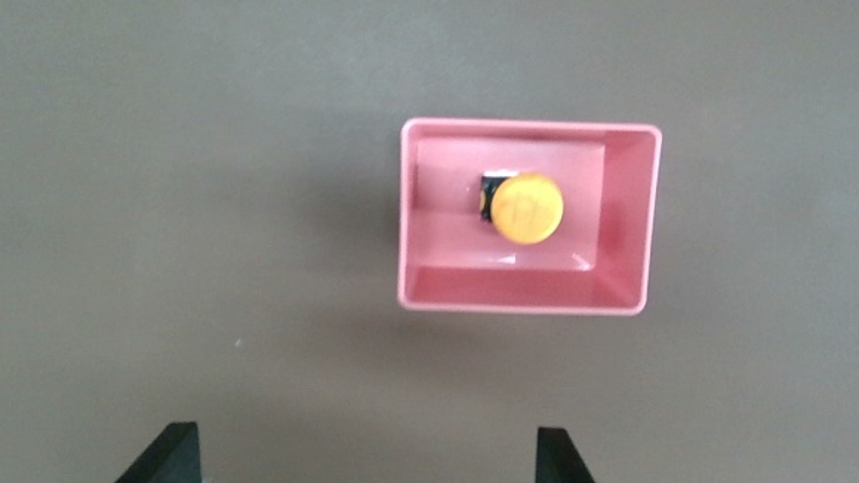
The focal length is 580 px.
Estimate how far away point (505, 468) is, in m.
0.427
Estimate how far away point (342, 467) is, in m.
0.429
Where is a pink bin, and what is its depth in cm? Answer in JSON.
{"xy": [458, 265], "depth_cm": 39.9}
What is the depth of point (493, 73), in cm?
37.8
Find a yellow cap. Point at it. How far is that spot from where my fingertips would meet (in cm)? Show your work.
Where the fingertips would meet: at (373, 440), depth ≈ 16.4 cm
Yellow cap: at (527, 206), depth ≈ 31.1 cm
Forward = object depth - fingertip depth = 31.1 - 16.4 = 14.7 cm
Right of the fingertips ≈ 7.4 cm
Down from the fingertips ≈ -7.3 cm
Total distance = √(forward² + right² + down²) = √(14.7² + 7.4² + (-7.3)²) = 18.0 cm
